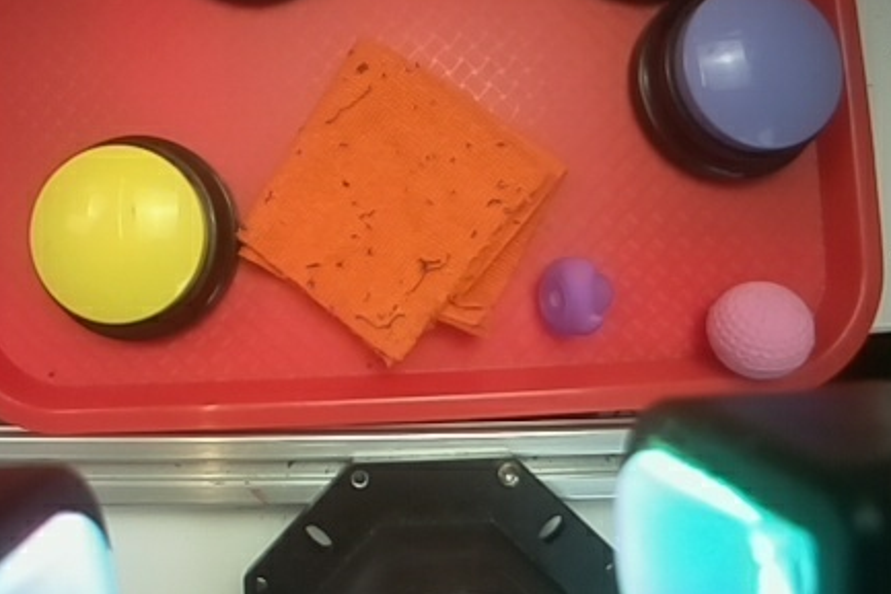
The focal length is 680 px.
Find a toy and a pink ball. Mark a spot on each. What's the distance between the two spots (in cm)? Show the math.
Toy: at (577, 299), depth ≈ 26.9 cm
Pink ball: at (762, 329), depth ≈ 26.0 cm
Gap across the image ≈ 7.2 cm
Depth gap = 26.9 − 26.0 = 0.9 cm
Distance = √(gap across the image² + depth gap²) = √(7.2² + 0.9²) = 7.3 cm
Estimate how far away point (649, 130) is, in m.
0.298
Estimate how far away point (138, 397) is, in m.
0.280
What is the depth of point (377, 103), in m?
0.281
